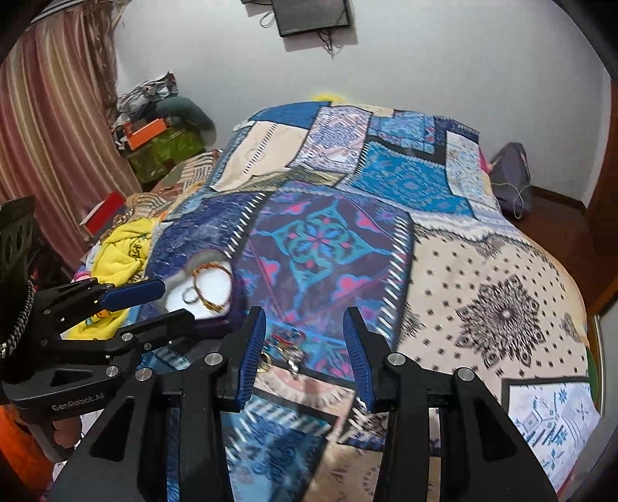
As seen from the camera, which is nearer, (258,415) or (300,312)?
(258,415)

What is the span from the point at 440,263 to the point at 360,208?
12.6cm

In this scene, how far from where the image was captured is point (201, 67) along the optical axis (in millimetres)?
1162

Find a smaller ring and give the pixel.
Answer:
(189, 295)

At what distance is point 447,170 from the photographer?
1.657 ft

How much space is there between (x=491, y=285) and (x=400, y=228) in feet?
0.421

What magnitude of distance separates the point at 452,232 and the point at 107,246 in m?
0.737

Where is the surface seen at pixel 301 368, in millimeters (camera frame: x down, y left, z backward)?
(99, 0, -194)

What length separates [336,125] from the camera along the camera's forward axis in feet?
2.011

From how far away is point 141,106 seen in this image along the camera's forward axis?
3.655ft

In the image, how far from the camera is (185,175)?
1013 mm

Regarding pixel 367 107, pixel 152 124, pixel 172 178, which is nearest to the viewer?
pixel 367 107

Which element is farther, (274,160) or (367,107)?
(367,107)

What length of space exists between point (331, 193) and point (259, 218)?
10.9 centimetres

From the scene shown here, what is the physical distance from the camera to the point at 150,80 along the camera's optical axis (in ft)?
3.682

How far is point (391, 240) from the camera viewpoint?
0.251 meters

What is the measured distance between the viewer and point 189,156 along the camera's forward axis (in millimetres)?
1533

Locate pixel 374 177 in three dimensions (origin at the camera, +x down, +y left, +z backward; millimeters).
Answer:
(-170, -161, -487)
